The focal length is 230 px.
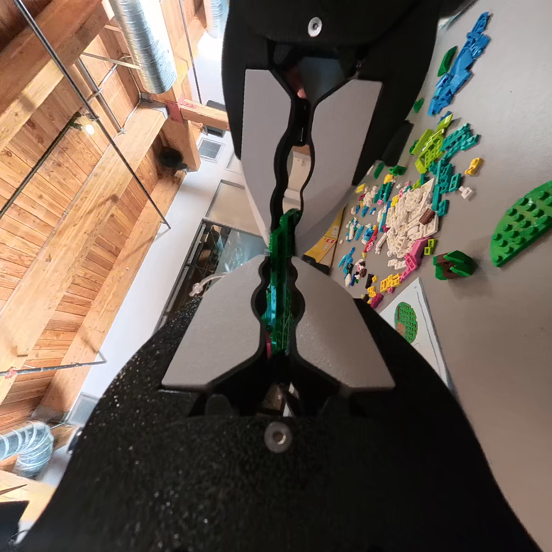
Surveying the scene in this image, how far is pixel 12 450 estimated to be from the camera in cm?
207.4

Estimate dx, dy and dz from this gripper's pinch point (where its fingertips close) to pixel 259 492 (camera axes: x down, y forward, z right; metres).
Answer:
(0.049, -0.102, -0.004)

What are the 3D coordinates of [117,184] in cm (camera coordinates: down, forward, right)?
(-119.3, 300.9, -206.4)

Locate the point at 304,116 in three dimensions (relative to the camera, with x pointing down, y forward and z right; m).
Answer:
(-0.086, 0.126, 0.015)

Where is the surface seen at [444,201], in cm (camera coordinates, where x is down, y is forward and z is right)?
(-7.6, 23.7, 17.2)

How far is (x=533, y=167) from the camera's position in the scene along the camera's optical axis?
0.159m

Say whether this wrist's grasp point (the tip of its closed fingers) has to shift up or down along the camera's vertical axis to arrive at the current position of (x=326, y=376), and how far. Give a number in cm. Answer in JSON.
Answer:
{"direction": "down", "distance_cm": 3.8}

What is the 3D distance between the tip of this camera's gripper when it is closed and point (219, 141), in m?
5.737

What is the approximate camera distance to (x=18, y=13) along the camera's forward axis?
1895 millimetres

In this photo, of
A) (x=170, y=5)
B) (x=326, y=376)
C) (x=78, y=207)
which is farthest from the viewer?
(x=170, y=5)

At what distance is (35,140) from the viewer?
2273 millimetres

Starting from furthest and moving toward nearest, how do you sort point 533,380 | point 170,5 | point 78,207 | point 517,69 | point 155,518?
point 170,5 > point 78,207 > point 517,69 > point 533,380 > point 155,518

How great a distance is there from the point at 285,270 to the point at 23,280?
3649 mm

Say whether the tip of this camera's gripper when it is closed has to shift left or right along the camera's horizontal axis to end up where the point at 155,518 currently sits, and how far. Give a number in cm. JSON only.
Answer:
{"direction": "left", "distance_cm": 2.1}

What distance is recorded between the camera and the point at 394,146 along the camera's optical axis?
0.398 ft

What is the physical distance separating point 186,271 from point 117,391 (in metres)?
4.438

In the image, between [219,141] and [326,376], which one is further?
[219,141]

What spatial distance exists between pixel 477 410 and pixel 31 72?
3131 mm

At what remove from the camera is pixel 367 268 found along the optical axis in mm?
384

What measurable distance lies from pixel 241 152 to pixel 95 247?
4223 millimetres

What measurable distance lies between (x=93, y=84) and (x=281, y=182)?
3.814 meters

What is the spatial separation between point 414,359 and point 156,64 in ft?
11.329

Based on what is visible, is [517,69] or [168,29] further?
[168,29]

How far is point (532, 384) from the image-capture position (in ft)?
0.408

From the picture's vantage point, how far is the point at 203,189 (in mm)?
4611

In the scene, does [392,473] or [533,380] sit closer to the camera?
[392,473]

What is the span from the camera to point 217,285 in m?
0.101
